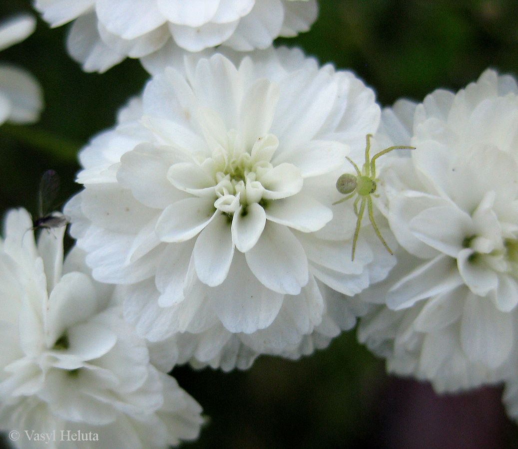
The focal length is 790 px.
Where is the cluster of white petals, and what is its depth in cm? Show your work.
Position in the image: (231, 206)
Endpoints: (187, 356), (277, 51)
Size in pixels = sqrt((277 - 187)**2 + (356 - 51)**2) = 318 px
Physical size ~ 1.7 cm
Distance from the camera = focal length * physical size / size in pixels = 790 * 1.7 / 318 = 4.2 cm
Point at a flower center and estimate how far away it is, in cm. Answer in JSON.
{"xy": [240, 177], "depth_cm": 4.4}
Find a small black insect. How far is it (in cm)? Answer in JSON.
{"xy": [47, 203], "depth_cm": 4.7}
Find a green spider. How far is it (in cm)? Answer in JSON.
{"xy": [363, 188], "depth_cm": 4.3}
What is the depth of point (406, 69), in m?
0.06
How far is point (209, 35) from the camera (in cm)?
4.5
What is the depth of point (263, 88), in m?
0.04
